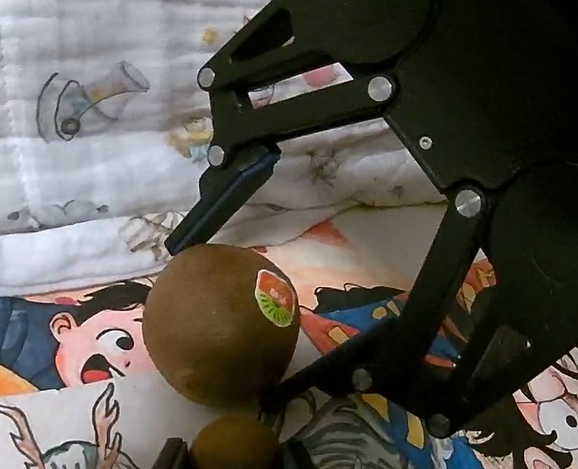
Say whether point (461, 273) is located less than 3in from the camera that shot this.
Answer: no
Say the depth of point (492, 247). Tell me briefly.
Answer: It's roughly 5.0in from the lens.
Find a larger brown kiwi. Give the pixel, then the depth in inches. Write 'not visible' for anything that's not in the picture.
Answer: (212, 333), 6.3in
